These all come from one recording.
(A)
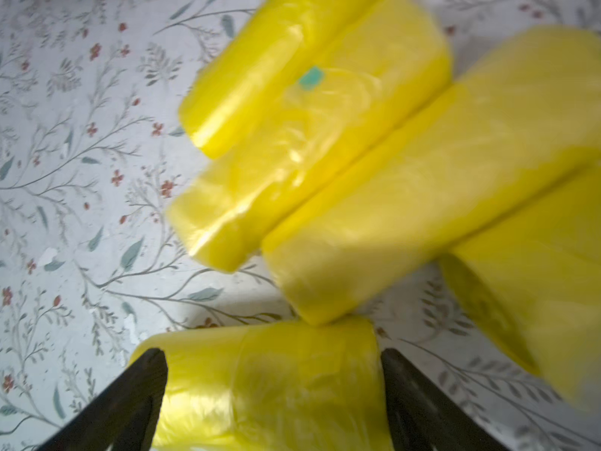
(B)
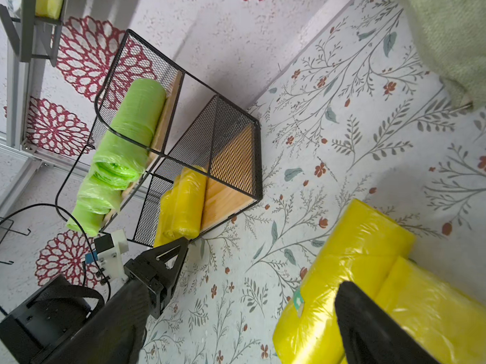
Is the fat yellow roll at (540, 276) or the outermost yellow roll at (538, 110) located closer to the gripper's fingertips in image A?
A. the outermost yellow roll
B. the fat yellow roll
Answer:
B
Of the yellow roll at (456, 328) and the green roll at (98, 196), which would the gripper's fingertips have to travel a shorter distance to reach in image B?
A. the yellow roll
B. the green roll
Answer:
A
